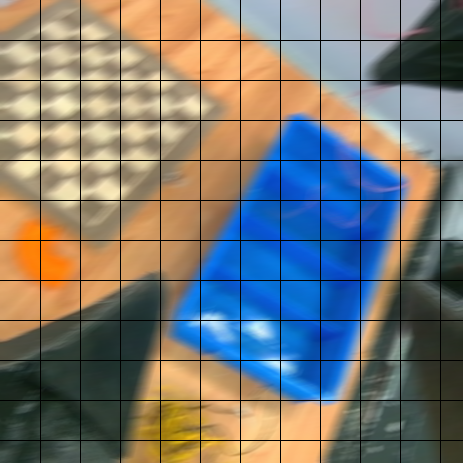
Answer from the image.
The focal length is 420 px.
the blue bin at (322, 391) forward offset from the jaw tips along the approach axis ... 8.1 cm
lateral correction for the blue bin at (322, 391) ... right
